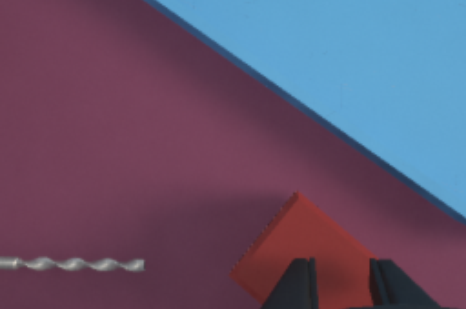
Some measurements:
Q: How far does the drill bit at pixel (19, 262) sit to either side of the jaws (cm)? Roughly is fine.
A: Left 8cm
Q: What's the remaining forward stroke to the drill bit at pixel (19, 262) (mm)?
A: 16mm
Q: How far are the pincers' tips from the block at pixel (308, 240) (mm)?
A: 10mm
